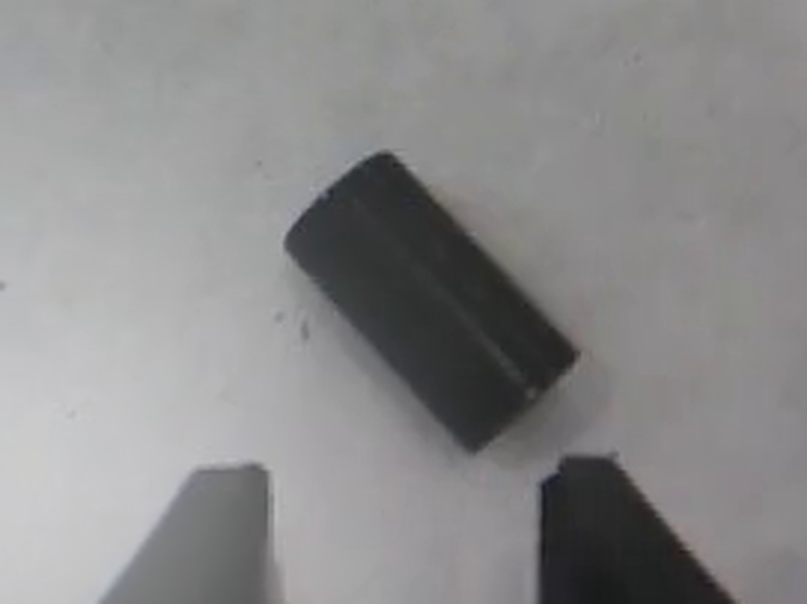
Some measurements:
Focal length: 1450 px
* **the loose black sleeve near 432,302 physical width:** 0.018 m
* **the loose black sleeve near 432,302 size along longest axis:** 0.033 m
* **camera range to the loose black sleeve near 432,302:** 0.164 m
